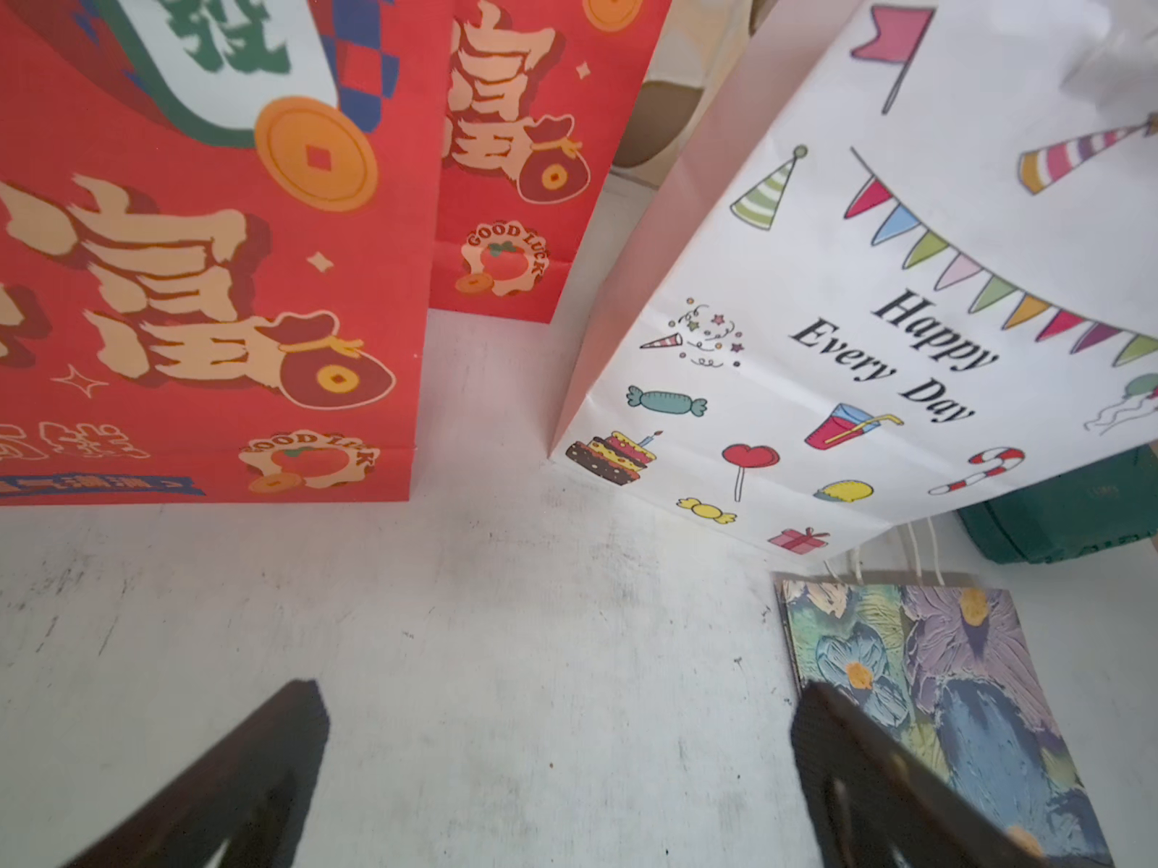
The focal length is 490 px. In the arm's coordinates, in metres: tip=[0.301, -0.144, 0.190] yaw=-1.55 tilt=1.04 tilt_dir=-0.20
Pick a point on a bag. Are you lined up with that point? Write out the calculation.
Bag: at (150, 230)
Going straight down, the gripper lands at: (434, 725)
Gap right in the image ~ -0.108 m
Gap up in the image ~ 0.101 m
Image right, in the arm's axes = (cos(yaw), sin(yaw)) = (cos(-1.55), sin(-1.55)) = (0.021, -1.000)
Image up, in the arm's axes = (-sin(yaw), cos(yaw)) = (1.000, 0.021)
Move = gap right * image right + gap up * image up = -0.108 * (0.021, -1.000) + 0.101 * (1.000, 0.021) = (0.099, 0.110) m
New position = tip + move = (0.301, -0.144) + (0.099, 0.110) = (0.400, -0.034) m
Distance to move = sqrt(0.099**2 + 0.110**2) = 0.148 m
Lined up (within 0.02 m)? 0.148 >= 0.02, so no
